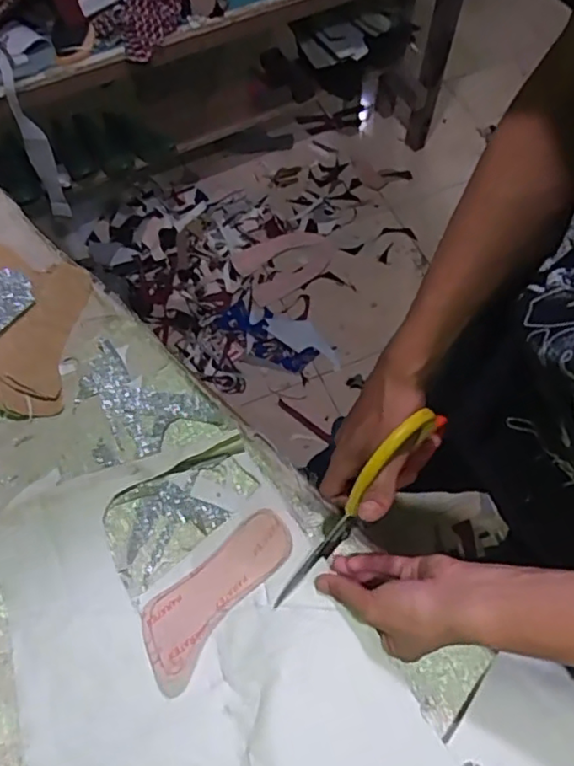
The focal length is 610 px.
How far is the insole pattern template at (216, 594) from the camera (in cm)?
54.7
